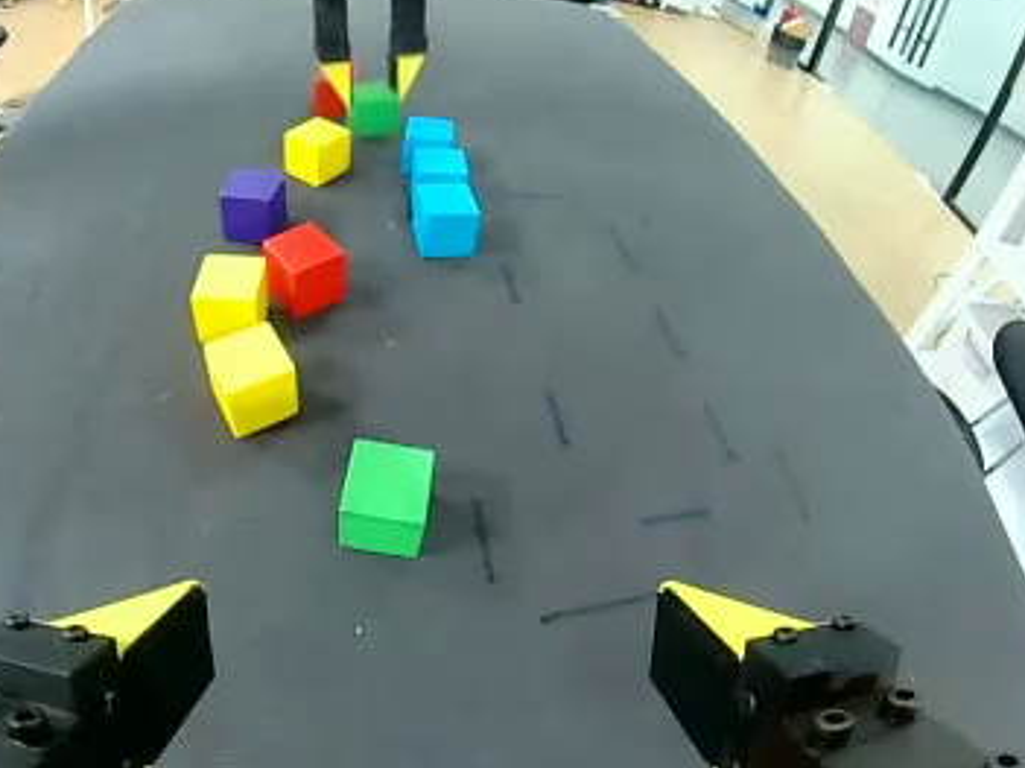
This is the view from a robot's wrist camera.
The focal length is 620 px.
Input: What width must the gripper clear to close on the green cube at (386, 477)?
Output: Just about 3.0cm.
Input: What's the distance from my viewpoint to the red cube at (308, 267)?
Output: 27.7cm from the camera.
